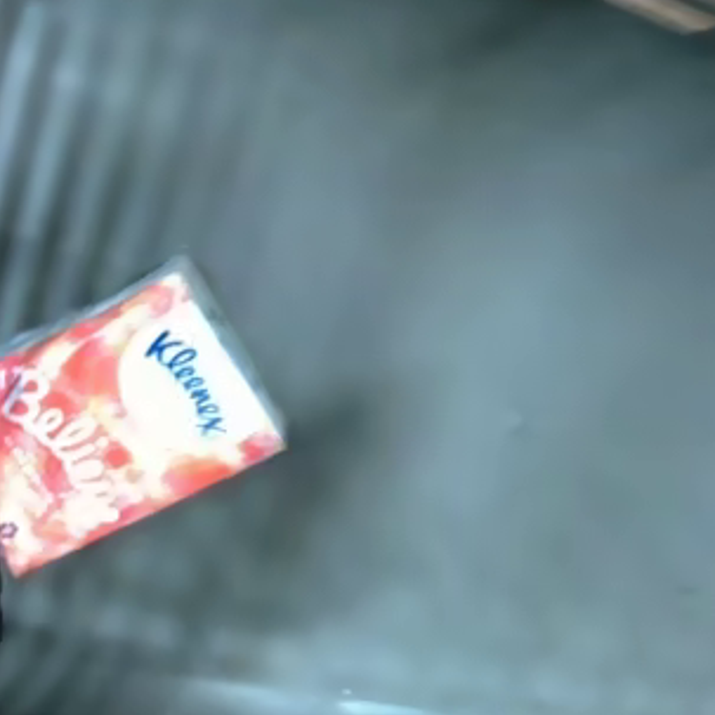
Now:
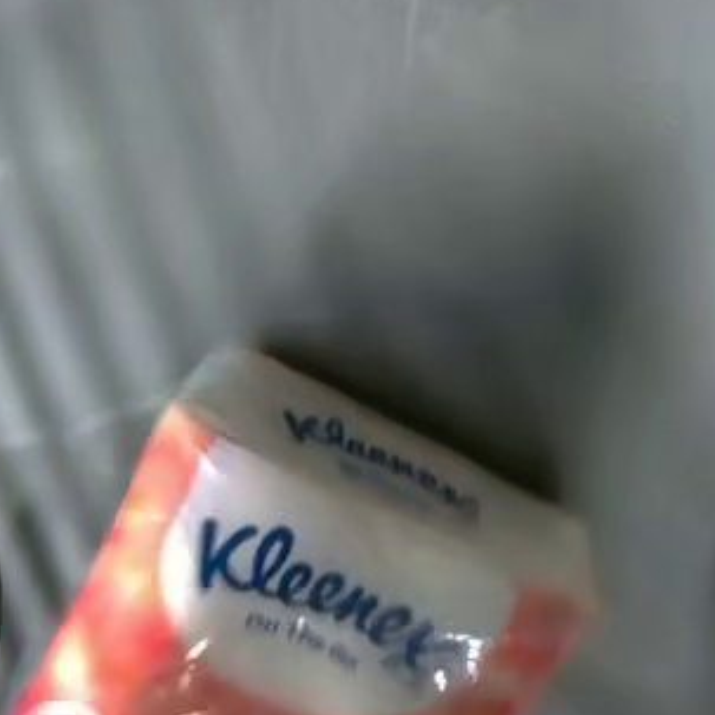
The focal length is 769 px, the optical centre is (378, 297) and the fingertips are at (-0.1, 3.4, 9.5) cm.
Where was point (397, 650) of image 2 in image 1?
[204, 422]
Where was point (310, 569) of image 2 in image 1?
[193, 371]
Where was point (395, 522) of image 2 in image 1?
[235, 373]
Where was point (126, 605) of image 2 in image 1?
[104, 345]
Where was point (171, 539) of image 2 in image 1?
[145, 329]
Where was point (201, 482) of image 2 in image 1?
[172, 313]
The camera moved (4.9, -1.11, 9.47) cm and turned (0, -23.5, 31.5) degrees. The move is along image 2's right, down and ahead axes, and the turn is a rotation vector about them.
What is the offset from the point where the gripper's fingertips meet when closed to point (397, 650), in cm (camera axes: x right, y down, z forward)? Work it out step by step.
Same point in image 1: (204, 422)
Lens distortion: small
With the camera's turn undone = (204, 422) rotated by (0, 23.5, -31.5) degrees = (601, 410)
Disparity in y = 410 - 650 = -240 px
Pixels from centre = 410 - 297 = 113 px
Depth = (focal length · move down - pixels from centre · move ahead) / disparity = (769 · (-1.11) - 113 · 9.47) / (-240) = (-853.59 - 1070.11) / (-240) = -1923.7 / (-240) = 8.0 cm
Right of the camera = (x - centre x) · depth / focal length = (397 - 378) · 8.0 / 769 = 0.2 cm
Down from the camera = (y - centre y) · depth / focal length = (650 - 297) · 8.0 / 769 = 3.7 cm
From the fingertips = (right, down, depth) - fingertips = (0.2, 3.7, 8.0) - (-0.1, 3.4, 9.5) = (0.3, 0.3, -1.5) cm
Between the fingers? yes
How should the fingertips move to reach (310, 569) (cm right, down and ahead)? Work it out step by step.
Same point in image 1: (193, 371)
Lens distortion: small
With the camera's turn undone = (193, 371) rotated by (0, 23.5, -31.5) degrees = (564, 371)
Disparity in x = 564 - 310 = 254 px
Pixels from centre = 564 - 378 = 186 px
Depth = (focal length · move right - pixels from centre · move ahead) / disparity = (769 · 4.9 - 186 · 9.47) / 254 = (3768.1 - 1761.42) / 254 = 2006.68 / 254 = 7.9 cm
Right of the camera = (x - centre x) · depth / focal length = (310 - 378) · 7.9 / 769 = -0.7 cm
Down from the camera = (y - centre y) · depth / focal length = (569 - 297) · 7.9 / 769 = 2.8 cm
From the fingertips = (right, down, depth) - fingertips = (-0.7, 2.8, 7.9) - (-0.1, 3.4, 9.5) = (-0.6, -0.6, -1.6) cm
Between the fingers? maybe
